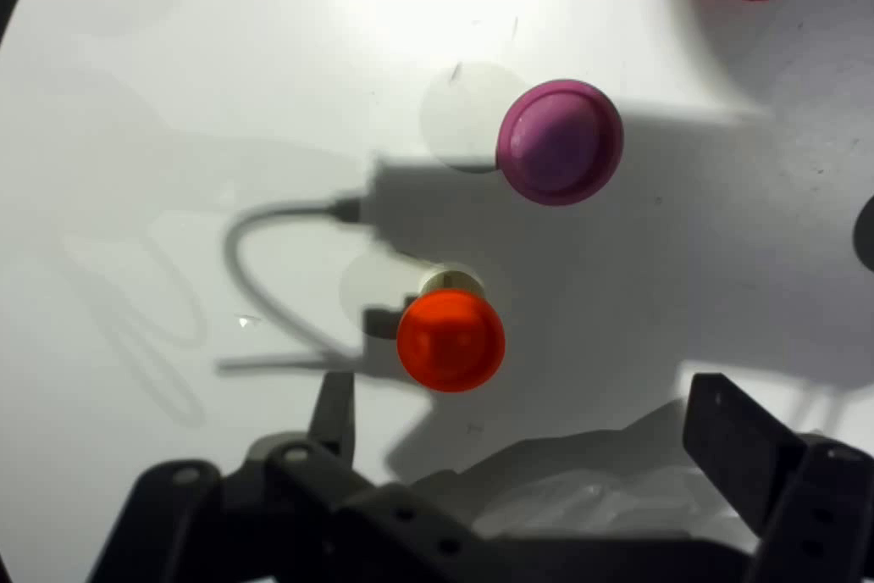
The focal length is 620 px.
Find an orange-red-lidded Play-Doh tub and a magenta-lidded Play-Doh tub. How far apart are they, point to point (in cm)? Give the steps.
Orange-red-lidded Play-Doh tub: at (450, 341), depth ~ 30.0 cm
Magenta-lidded Play-Doh tub: at (561, 142), depth ~ 25.7 cm
Difference in the image plane ~ 9.5 cm
Depth difference = 30.0 - 25.7 = 4.3 cm
Distance = sqrt(difference in the image plane**2 + depth difference**2) = sqrt(9.5**2 + 4.3**2) = 10.4 cm
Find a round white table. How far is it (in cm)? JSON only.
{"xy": [73, 152], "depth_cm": 33.5}
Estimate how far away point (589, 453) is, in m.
0.365
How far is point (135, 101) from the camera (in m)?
0.322
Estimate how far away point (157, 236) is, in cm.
34.7
